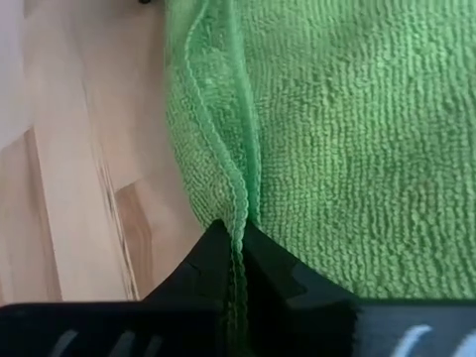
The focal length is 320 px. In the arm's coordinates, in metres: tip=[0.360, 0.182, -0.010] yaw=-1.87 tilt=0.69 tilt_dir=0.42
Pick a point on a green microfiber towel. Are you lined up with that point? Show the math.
Green microfiber towel: at (342, 97)
Spot straight below the gripper: (236, 234)
Offset right in the image ≈ 0.036 m
Offset up in the image ≈ 0.040 m
Image right, in the arm's axes = (cos(yaw), sin(yaw)) = (cos(-1.87), sin(-1.87)) = (-0.295, -0.956)
Image up, in the arm's axes = (-sin(yaw), cos(yaw)) = (0.956, -0.295)
Move = offset right × image right + offset up × image up = 0.036 × (-0.295, -0.956) + 0.040 × (0.956, -0.295) = (0.028, -0.046) m
Goal = tip + move = (0.360, 0.182) + (0.028, -0.046) = (0.388, 0.136) m
Distance to move = √(0.028² + (-0.046)²) = 0.054 m
Lined up (within 0.02 m)? 0.054 ≥ 0.02, so no
